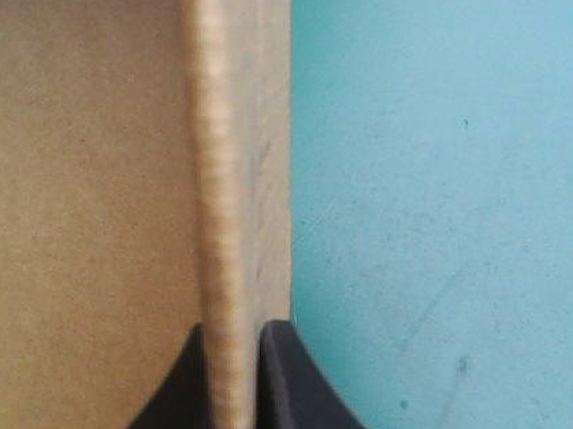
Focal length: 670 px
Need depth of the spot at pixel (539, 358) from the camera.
38.0 cm

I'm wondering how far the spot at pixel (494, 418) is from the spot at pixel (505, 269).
8.1 cm

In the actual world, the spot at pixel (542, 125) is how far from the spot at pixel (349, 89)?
11.7 cm

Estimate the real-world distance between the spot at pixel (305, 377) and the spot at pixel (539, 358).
31.6 cm

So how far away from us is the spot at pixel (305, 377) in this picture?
9.8 cm

